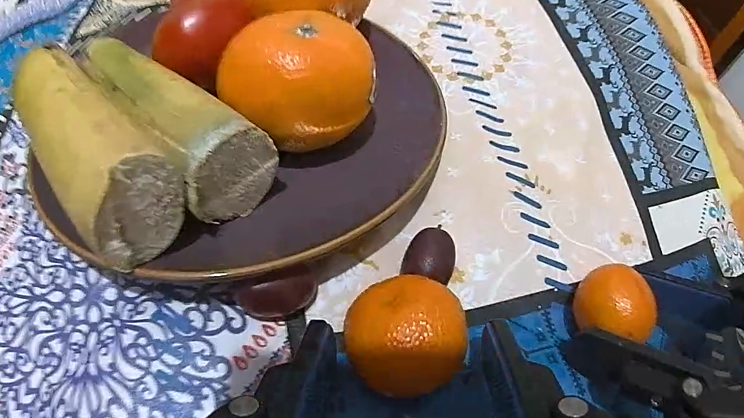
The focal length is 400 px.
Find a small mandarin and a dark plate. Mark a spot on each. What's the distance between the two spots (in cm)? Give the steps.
Small mandarin: pixel (405, 334), depth ≈ 10.4 cm
Dark plate: pixel (397, 148), depth ≈ 16.1 cm
Gap in the image plane ≈ 6.1 cm
Depth gap = 16.1 − 10.4 = 5.7 cm
Total distance = √(gap in the image plane² + depth gap²) = √(6.1² + 5.7²) = 8.3 cm
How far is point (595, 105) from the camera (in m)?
0.196
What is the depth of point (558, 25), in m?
0.212
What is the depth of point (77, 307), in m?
0.105
